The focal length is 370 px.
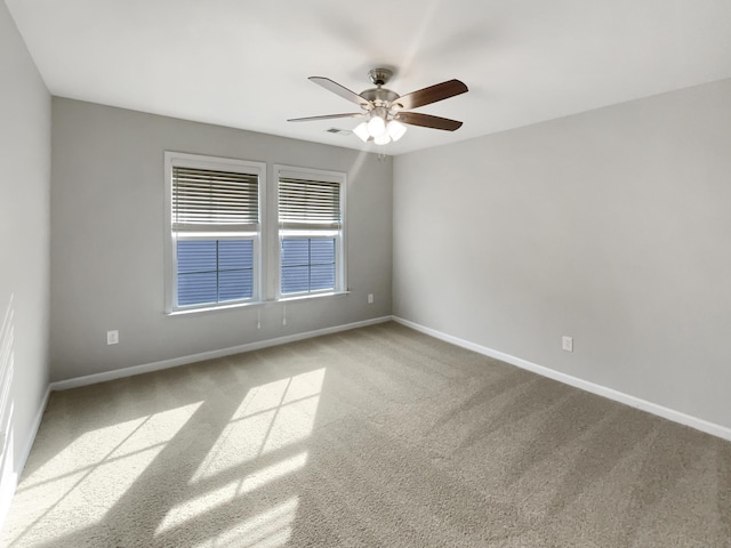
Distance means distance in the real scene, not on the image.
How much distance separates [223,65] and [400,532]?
9.22ft

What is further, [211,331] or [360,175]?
[360,175]

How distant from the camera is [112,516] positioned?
175 centimetres

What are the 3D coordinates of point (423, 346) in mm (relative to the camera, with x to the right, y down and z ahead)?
(671, 844, 4289)

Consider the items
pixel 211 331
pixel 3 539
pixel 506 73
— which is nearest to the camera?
pixel 3 539

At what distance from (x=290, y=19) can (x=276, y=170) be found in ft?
7.71

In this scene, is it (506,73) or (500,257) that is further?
(500,257)

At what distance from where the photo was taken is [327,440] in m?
2.42

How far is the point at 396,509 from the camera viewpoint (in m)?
1.81

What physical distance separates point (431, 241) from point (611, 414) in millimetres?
2606

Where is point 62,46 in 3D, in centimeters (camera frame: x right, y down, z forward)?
(-177, -133, 215)

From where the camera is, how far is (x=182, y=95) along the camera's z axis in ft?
9.47

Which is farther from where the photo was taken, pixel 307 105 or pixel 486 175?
pixel 486 175

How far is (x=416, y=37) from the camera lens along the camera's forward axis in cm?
200

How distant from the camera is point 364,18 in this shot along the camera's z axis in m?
1.84

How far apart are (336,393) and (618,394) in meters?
2.31

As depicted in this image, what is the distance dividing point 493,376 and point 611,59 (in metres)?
2.59

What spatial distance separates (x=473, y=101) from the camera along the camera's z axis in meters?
2.94

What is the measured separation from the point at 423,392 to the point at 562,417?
105 cm

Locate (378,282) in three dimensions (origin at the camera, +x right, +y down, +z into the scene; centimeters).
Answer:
(18, 12, 514)

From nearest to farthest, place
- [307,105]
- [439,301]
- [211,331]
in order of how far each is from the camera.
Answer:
[307,105] < [211,331] < [439,301]

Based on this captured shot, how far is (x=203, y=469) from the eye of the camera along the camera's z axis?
210 centimetres

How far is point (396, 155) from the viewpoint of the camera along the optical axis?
5.10m
